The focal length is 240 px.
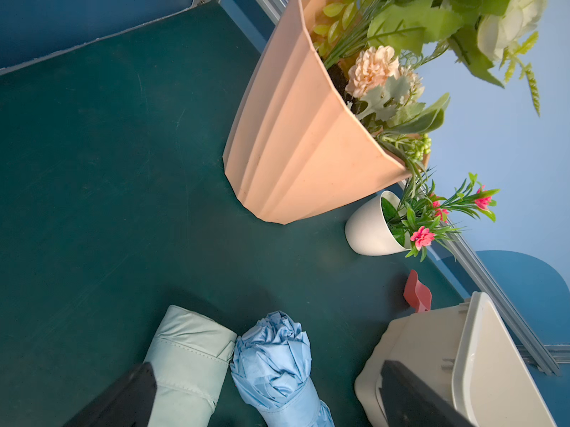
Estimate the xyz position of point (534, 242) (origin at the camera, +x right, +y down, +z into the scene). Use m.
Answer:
(0.508, 0.056, 0.527)

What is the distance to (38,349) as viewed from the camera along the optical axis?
15.2 cm

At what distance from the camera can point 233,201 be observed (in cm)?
30.1

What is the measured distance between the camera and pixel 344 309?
0.361 m

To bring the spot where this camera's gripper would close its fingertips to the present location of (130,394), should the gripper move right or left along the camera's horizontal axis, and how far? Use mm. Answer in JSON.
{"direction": "left", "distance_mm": 41}

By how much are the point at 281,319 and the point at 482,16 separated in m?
0.262

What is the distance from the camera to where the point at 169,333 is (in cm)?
18.7

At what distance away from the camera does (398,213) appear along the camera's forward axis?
399 mm

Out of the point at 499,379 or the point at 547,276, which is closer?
the point at 499,379

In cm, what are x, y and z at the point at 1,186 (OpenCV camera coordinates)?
(-21.9, -2.0, 16.9)

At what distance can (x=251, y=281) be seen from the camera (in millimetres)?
278

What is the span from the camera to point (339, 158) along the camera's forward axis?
202 mm

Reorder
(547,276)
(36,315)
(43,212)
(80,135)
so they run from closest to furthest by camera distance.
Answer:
(36,315)
(43,212)
(80,135)
(547,276)

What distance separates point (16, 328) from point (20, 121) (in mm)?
159

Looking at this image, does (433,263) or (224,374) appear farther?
(433,263)

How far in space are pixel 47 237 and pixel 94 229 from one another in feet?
0.103

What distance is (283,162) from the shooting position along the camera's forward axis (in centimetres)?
22.8

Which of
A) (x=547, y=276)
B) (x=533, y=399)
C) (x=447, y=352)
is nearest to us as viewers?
(x=447, y=352)

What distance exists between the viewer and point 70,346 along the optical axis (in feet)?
0.533

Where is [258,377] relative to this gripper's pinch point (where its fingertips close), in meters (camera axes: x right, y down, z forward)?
(-0.016, 0.076, 0.105)

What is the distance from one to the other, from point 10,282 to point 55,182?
0.080 m

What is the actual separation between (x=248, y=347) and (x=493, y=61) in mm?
278

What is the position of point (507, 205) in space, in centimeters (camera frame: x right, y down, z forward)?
(43.4, -1.4, 50.5)

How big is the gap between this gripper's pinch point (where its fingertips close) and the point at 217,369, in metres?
0.138

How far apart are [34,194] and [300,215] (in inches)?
9.85

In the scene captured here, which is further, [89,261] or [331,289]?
[331,289]

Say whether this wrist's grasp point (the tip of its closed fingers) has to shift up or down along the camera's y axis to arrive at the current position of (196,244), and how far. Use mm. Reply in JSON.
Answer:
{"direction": "up", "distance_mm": 23}
